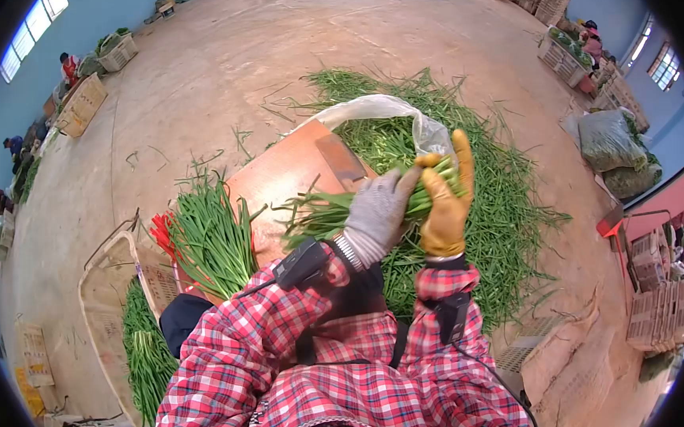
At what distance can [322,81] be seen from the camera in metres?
1.191

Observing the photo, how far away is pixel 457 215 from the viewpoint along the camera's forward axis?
0.279 meters

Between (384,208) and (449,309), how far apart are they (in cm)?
15.6

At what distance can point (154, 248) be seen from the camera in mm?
870

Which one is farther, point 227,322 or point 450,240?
point 450,240

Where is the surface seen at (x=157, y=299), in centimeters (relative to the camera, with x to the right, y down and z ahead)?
(-55.5, 25.8, 54.2)

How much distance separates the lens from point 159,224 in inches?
25.96

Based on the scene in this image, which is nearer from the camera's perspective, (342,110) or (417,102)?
(342,110)

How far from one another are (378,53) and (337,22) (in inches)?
21.49

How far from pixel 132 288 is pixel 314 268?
885mm

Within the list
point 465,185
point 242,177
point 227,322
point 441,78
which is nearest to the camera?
point 227,322

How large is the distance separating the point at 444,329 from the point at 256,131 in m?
1.136

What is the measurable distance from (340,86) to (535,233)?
126.5 centimetres

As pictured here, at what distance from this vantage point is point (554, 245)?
91.3cm

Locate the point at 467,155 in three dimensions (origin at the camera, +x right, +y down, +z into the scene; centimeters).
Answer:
(16.3, -7.6, 28.0)

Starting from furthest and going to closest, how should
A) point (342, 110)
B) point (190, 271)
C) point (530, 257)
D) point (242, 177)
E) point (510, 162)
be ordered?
point (510, 162) → point (530, 257) → point (342, 110) → point (242, 177) → point (190, 271)

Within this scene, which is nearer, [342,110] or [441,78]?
[342,110]

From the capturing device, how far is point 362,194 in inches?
13.60

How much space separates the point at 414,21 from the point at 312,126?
179.2 centimetres

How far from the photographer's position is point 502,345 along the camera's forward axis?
0.765 m

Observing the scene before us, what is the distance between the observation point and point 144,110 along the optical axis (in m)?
1.134

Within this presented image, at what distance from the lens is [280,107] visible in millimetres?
1137

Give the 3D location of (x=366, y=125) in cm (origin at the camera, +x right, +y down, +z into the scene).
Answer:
(9.5, -34.4, 90.3)
